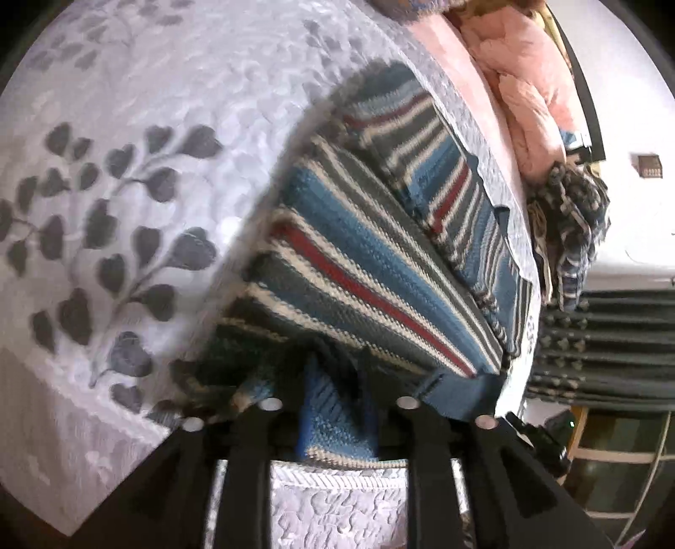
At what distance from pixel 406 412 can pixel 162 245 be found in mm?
135

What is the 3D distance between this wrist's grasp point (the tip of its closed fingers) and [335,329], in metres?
0.04

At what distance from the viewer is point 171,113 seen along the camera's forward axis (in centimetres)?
10.6

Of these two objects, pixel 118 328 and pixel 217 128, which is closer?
pixel 118 328

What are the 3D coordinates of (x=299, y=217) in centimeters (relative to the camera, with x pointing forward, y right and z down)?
(14.9, -2.2, -4.1)

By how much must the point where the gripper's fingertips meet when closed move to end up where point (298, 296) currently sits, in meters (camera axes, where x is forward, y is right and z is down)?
(0.020, -0.022, -0.029)

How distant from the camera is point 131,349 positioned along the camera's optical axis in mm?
101

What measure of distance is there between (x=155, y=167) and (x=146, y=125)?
0.03 metres

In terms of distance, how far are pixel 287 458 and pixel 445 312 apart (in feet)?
0.77

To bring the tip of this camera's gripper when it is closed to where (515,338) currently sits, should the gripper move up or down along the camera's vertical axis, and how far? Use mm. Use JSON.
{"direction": "down", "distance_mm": 64}

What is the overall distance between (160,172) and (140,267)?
53 millimetres

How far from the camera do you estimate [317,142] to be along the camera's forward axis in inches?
6.13

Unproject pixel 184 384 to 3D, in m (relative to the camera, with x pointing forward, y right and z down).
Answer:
(0.119, -0.085, 0.054)

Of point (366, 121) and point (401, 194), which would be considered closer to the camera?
point (366, 121)

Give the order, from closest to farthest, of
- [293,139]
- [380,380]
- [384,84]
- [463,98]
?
1. [380,380]
2. [293,139]
3. [384,84]
4. [463,98]

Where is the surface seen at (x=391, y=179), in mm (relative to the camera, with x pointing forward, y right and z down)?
(192, 44, -86)

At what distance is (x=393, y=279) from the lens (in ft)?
0.67

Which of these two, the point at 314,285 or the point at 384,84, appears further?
the point at 384,84

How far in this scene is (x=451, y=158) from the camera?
0.26 metres

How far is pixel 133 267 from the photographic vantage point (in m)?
0.10

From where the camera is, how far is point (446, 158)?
252 mm

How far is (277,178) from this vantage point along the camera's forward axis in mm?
154

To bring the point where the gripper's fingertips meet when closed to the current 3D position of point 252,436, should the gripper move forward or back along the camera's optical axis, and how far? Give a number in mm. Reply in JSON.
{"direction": "back", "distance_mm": 69}

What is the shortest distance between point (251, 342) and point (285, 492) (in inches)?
5.29

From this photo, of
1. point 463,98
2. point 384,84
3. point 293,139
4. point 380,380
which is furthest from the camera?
point 463,98

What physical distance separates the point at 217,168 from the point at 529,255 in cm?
77.1

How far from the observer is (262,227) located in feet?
0.48
